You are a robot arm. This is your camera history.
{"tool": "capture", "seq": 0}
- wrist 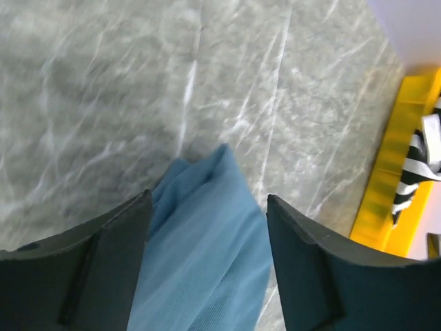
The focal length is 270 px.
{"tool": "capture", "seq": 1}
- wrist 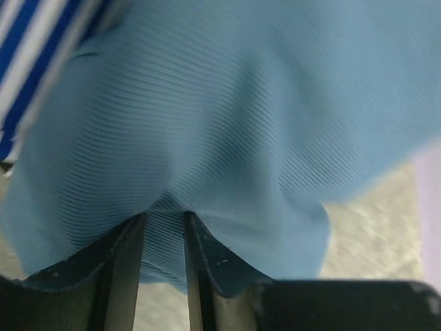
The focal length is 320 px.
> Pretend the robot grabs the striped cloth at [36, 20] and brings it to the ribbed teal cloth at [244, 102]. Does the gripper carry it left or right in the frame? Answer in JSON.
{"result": "right"}
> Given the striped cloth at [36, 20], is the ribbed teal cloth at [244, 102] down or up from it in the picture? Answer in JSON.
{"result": "down"}
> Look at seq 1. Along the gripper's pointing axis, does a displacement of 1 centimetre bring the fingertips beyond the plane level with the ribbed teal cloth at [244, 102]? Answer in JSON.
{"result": false}
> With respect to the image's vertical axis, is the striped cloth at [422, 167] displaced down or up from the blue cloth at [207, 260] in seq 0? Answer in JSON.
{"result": "up"}
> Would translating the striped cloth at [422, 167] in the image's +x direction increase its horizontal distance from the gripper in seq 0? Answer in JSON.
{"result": true}
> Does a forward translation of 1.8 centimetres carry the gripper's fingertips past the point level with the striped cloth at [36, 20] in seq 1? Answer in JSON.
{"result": false}
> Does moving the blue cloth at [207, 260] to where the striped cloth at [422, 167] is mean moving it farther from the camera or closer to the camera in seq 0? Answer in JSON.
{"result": "farther"}
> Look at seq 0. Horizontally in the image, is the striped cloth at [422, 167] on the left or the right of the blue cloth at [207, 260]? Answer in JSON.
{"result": "right"}
